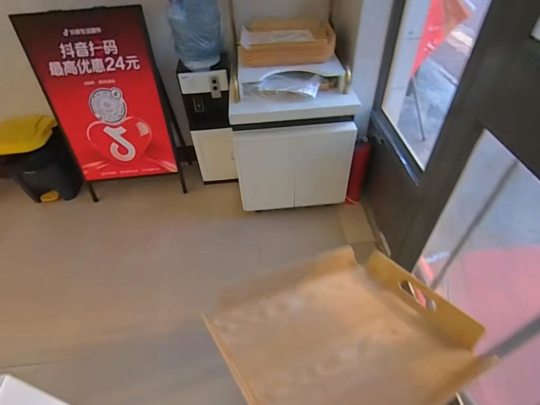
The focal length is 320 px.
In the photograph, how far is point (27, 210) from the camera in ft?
6.448

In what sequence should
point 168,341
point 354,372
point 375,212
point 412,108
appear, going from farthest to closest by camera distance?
point 412,108, point 375,212, point 168,341, point 354,372

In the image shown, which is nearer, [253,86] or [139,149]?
[253,86]

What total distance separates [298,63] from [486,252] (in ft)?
3.477

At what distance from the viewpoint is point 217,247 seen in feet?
5.662

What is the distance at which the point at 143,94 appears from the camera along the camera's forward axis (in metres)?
1.651

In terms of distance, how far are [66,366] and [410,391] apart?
4.495ft

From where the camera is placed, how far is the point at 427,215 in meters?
1.132

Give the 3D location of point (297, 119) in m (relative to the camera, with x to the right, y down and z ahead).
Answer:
(0.130, -0.389, 1.486)

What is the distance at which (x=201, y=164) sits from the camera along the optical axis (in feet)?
6.402

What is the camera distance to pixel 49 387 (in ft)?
3.977

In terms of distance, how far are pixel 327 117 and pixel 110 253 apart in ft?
4.395

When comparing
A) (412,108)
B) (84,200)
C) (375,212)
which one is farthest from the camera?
(412,108)

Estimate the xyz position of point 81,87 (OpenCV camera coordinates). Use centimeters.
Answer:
(-96.8, -59.0, 161.9)

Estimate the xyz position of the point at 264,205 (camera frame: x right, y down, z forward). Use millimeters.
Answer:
(-30, 17, 1790)

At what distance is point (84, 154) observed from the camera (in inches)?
72.58

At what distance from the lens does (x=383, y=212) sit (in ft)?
5.534

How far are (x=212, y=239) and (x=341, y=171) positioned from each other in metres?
0.795

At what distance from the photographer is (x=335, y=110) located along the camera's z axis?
56.36 inches

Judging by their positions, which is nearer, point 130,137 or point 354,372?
point 354,372

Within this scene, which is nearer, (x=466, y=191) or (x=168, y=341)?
(x=466, y=191)

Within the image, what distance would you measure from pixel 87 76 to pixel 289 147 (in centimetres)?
108.0

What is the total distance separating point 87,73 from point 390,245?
1752 mm
